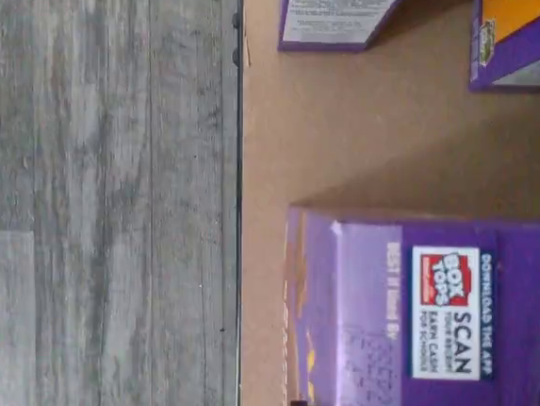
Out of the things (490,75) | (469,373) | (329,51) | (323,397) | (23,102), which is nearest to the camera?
(469,373)

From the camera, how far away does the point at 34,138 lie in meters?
0.374

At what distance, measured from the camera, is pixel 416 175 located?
0.312m

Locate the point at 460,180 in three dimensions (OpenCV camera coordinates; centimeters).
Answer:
(10.4, -1.2, 31.2)

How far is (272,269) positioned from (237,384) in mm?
68

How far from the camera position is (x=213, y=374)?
1.249 feet

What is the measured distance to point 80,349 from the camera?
0.377 metres

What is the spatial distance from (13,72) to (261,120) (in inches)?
7.02

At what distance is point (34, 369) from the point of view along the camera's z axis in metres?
0.377

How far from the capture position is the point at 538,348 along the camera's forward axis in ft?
0.359

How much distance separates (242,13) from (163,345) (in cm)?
21.6

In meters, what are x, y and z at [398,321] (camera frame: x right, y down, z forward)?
(0.025, 0.023, 0.109)

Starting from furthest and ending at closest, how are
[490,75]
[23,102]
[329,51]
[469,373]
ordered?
[23,102]
[329,51]
[490,75]
[469,373]

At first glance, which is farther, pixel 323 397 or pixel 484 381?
pixel 323 397

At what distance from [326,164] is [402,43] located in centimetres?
7.6

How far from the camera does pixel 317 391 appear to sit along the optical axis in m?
0.141

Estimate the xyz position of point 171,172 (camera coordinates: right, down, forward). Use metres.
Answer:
(-0.065, -0.020, 0.377)

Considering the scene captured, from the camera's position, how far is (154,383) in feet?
1.245

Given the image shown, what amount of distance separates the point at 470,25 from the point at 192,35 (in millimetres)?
173

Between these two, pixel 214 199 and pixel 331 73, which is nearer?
pixel 331 73

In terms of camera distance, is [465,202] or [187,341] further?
[187,341]

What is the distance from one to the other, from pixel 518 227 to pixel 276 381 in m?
0.226

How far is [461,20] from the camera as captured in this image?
0.308 m
